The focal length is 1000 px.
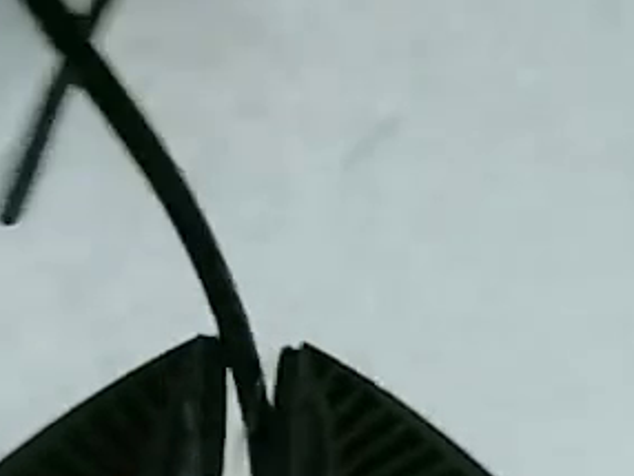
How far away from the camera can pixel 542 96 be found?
0.219 metres

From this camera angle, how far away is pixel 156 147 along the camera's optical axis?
17.9 cm

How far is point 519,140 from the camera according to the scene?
0.221 meters

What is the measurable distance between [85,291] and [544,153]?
0.107m

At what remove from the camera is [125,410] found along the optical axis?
114mm

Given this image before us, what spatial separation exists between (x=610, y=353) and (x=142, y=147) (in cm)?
14.8

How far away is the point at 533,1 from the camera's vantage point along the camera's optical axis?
207 millimetres

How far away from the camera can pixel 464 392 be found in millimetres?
245

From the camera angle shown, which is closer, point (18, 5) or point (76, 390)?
point (18, 5)

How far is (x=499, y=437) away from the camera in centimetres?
25.9

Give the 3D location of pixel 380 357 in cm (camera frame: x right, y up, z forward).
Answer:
(1.4, -2.7, 22.7)

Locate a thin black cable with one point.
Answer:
(123, 133)

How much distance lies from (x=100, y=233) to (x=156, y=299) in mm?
19

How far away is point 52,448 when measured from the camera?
0.106 metres

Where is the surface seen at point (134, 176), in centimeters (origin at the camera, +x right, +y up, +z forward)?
(-3.3, 1.1, 18.1)

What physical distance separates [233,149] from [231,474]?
76mm

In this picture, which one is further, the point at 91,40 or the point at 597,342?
the point at 597,342

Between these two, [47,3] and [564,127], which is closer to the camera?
[47,3]
